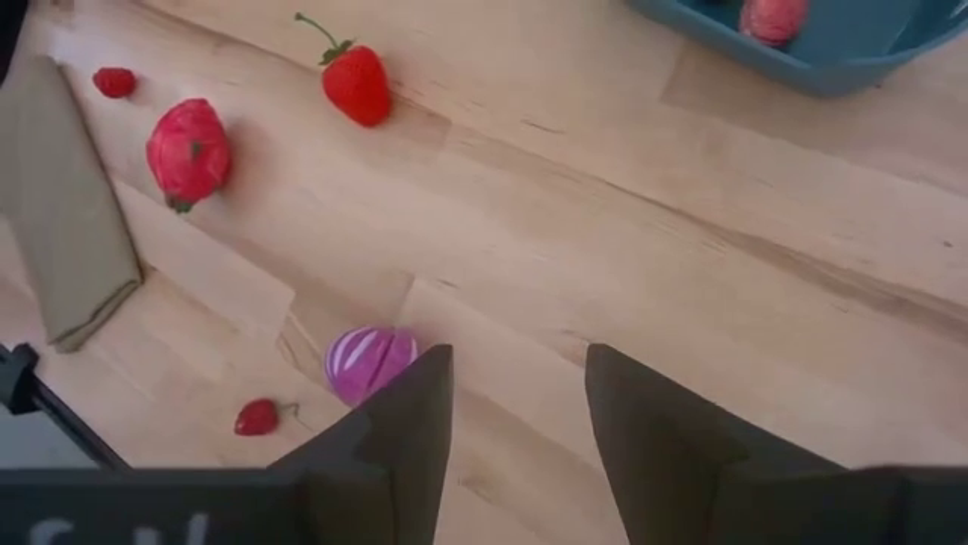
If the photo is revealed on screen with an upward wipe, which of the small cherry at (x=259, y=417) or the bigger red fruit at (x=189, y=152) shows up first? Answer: the small cherry
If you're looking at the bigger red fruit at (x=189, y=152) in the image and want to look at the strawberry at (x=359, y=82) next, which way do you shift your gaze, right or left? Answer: right
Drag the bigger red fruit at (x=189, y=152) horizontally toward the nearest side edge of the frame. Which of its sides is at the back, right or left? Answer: right
